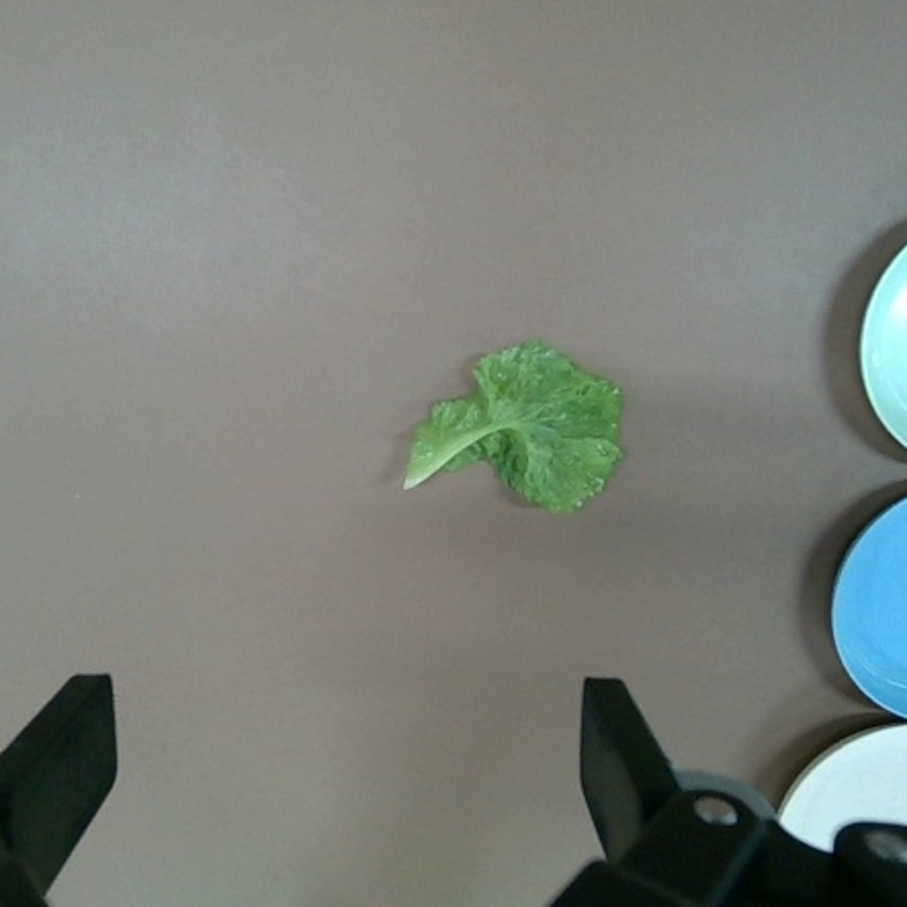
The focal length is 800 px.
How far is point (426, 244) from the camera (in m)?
0.59
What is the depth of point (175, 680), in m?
0.64
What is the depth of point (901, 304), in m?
0.59
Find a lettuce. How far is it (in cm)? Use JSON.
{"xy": [539, 416], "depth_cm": 59.1}
